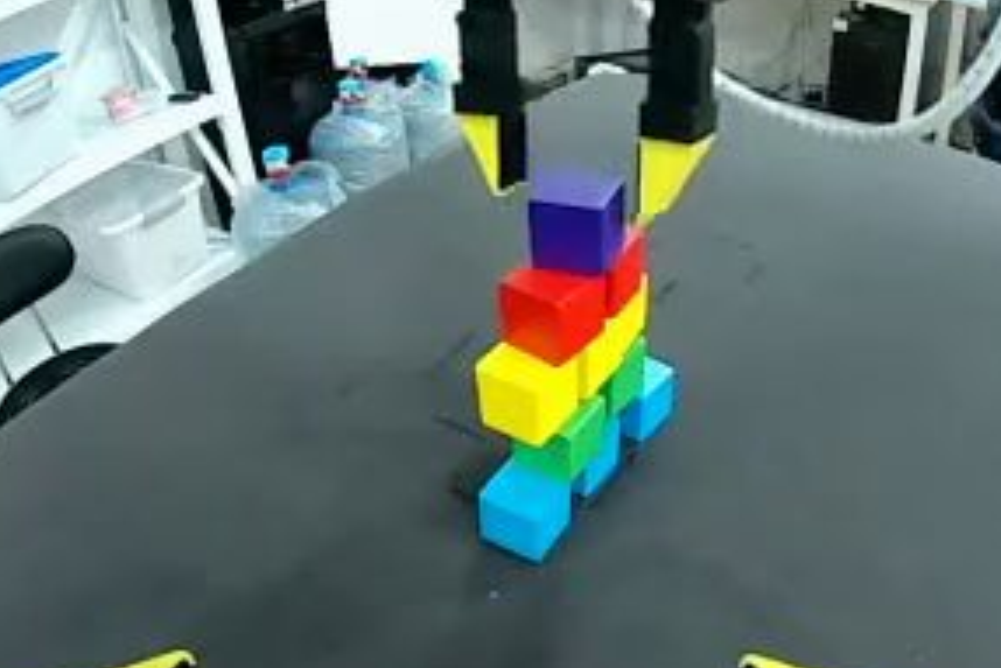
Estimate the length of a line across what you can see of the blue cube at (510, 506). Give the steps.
Real size ~ 4.0 cm
Opposite edges: (480, 493), (564, 529)
Size in the image = sqrt((564 - 480)**2 + (529 - 493)**2) = 91 px
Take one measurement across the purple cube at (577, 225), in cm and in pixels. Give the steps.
Real size ~ 4.0 cm
Opposite edges: (577, 173), (577, 274)
Size in the image = 274 - 173 = 101 px
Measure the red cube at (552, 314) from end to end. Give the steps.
Real size ~ 4.1 cm
Opposite edges: (502, 314), (603, 314)
Size in the image = 603 - 502 = 101 px
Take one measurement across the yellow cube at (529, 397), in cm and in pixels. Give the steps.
Real size ~ 4.1 cm
Opposite edges: (476, 384), (575, 409)
Size in the image = sqrt((575 - 476)**2 + (409 - 384)**2) = 102 px
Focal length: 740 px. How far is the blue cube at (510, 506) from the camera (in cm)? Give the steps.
Depth = focal length * real size / size in the image = 740 * 4.0 / 91 = 32.5 cm
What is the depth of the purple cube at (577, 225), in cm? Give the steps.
Depth = focal length * real size / size in the image = 740 * 4.0 / 101 = 29.3 cm
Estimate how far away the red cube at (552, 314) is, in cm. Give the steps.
Depth = focal length * real size / size in the image = 740 * 4.1 / 101 = 30.0 cm
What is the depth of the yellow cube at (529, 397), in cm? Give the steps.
Depth = focal length * real size / size in the image = 740 * 4.1 / 102 = 29.7 cm
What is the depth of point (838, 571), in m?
0.30
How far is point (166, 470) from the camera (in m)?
0.39
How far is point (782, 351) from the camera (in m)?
0.42
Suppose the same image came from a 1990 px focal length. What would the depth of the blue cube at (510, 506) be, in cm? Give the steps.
Depth = focal length * real size / size in the image = 1990 * 4.0 / 91 = 87.5 cm
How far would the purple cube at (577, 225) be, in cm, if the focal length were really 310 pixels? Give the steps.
Depth = focal length * real size / size in the image = 310 * 4.0 / 101 = 12.3 cm
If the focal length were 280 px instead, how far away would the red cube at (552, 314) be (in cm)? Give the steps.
Depth = focal length * real size / size in the image = 280 * 4.1 / 101 = 11.4 cm
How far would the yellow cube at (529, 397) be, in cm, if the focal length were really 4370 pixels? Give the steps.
Depth = focal length * real size / size in the image = 4370 * 4.1 / 102 = 175.7 cm
